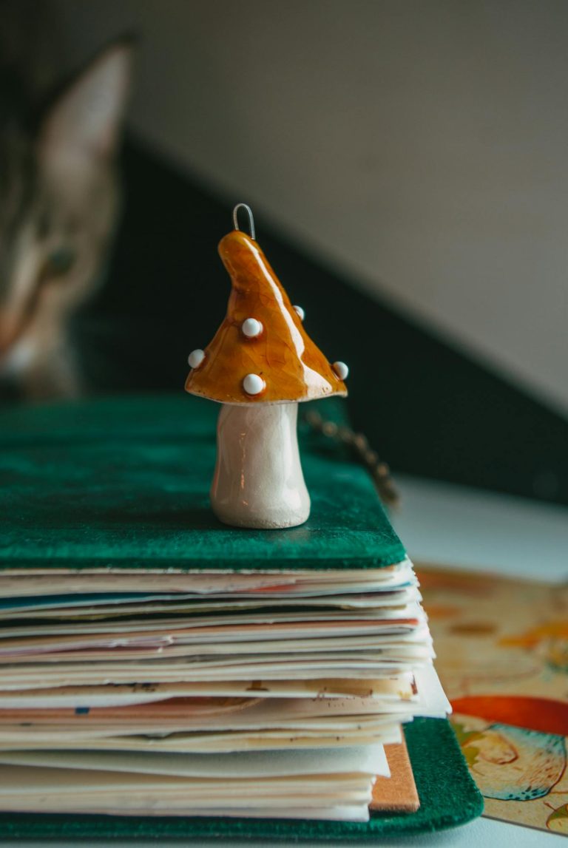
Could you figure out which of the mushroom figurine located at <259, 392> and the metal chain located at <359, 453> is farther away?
The metal chain, by depth.
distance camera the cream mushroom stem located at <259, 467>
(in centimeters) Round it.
It's about 19cm away.
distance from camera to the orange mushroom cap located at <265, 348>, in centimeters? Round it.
It's roughly 19cm from the lens.
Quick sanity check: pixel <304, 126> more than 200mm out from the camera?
Yes.
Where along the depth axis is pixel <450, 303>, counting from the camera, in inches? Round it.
I'd say 15in.
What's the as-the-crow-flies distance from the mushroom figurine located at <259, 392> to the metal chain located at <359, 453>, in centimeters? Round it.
It comes to 9cm.
